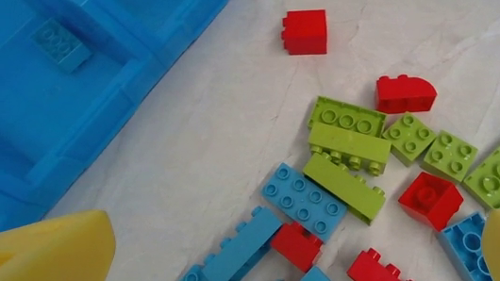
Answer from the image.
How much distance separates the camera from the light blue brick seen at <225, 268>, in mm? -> 261
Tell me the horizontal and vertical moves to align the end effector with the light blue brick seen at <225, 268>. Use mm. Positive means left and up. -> 49, -155
